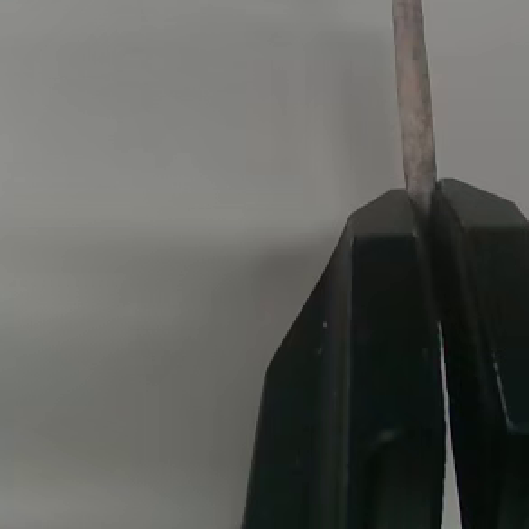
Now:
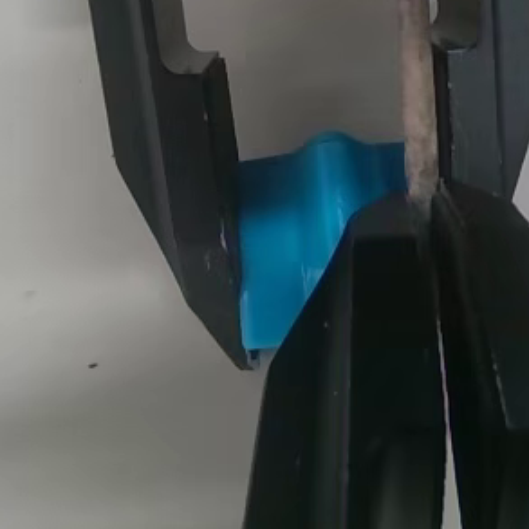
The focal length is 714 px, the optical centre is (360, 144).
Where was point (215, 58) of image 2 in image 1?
out of view
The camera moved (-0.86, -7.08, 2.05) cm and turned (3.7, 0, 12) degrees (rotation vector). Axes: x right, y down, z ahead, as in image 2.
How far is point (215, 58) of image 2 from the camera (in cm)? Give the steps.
Same point in image 1: out of view, so can't triangulate
Estimated depth ≈ 10.5 cm
